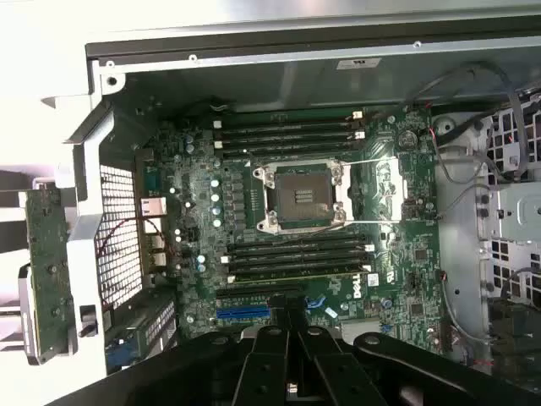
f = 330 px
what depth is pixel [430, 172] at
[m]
roughly 0.354 metres
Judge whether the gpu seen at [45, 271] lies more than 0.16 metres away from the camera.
yep
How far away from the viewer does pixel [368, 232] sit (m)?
roughly 0.354 metres
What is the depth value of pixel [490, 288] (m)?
roughly 0.368 metres
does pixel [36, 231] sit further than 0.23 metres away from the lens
yep
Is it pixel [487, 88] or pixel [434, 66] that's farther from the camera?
pixel [487, 88]
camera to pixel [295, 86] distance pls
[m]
roughly 0.280 metres
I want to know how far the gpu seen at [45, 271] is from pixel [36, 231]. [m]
roughly 0.038 metres
